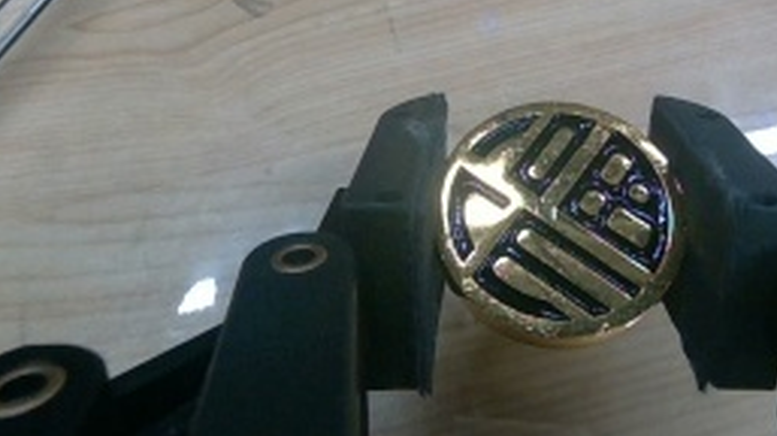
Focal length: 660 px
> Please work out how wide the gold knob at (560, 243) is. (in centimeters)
About 2.9 centimeters.
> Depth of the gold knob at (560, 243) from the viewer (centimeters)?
About 8.0 centimeters.
